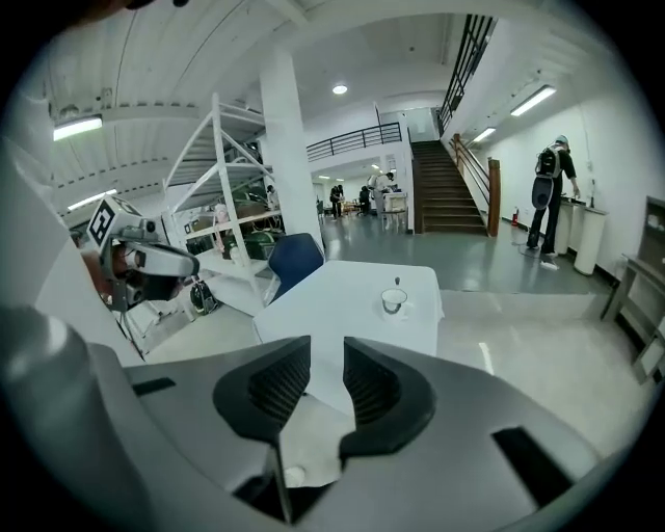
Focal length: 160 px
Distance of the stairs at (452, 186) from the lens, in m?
Around 2.926 m.
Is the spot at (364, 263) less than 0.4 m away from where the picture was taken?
No.
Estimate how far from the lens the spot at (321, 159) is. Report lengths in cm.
Looks like 637.8 cm.
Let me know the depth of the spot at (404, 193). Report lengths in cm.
It's roughly 278.0 cm from the lens.
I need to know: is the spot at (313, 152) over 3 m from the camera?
Yes.
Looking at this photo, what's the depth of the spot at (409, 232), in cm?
The camera is 271.5 cm from the spot at (409, 232).
